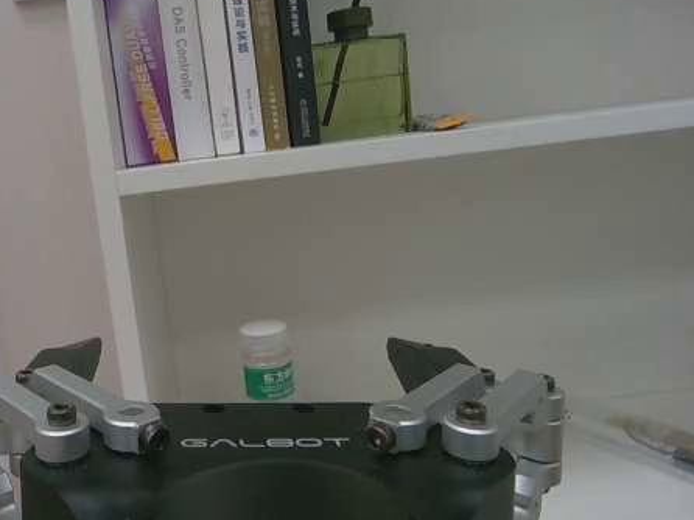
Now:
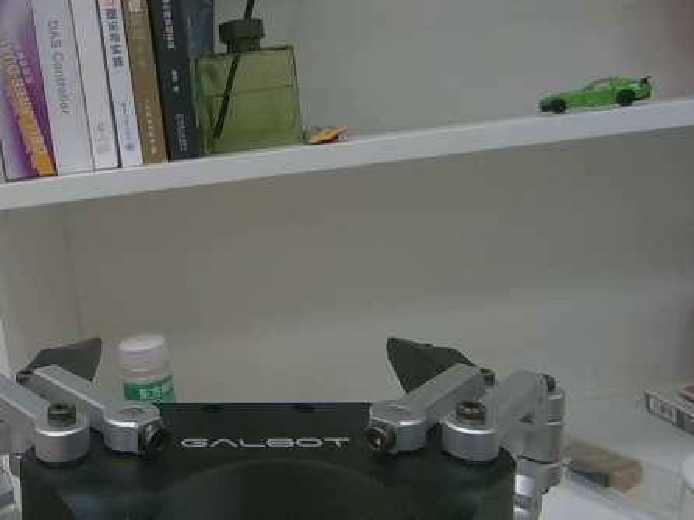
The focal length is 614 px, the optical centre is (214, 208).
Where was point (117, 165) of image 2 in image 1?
[240, 151]
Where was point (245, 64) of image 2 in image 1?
[354, 52]
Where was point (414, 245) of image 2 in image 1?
[501, 235]
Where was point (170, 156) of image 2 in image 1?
[293, 142]
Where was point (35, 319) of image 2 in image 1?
[147, 306]
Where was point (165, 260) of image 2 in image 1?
[253, 250]
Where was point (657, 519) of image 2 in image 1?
out of view
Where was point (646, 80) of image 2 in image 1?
out of view
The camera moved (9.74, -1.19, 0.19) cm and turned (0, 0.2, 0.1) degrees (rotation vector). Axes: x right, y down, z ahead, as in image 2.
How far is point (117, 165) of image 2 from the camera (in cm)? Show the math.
Same point in image 1: (240, 151)
Lens distortion: small
Without the rotation = (240, 151) rotated by (0, -0.2, -0.1) degrees = (238, 151)
Disparity in x = 238 − 117 = 121 px
Pixels from centre = 238 − 214 = 24 px
Depth = (focal length × move right − pixels from centre × move ahead) ÷ disparity = (614 × 9.74 − 24 × 0.19) ÷ 121 = (5980.36 − 4.56) ÷ 121 = 5975.8 ÷ 121 = 49.4 cm
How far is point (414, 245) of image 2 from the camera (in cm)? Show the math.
Same point in image 1: (501, 235)
Lens distortion: small
Without the rotation = (501, 235) rotated by (0, -0.2, -0.1) degrees = (498, 234)
Disparity in x = 498 − 414 = 84 px
Pixels from centre = 498 − 214 = 284 px
Depth = (focal length × move right − pixels from centre × move ahead) ÷ disparity = (614 × 9.74 − 284 × 0.19) ÷ 84 = (5980.36 − 53.96) ÷ 84 = 5926.4 ÷ 84 = 70.6 cm
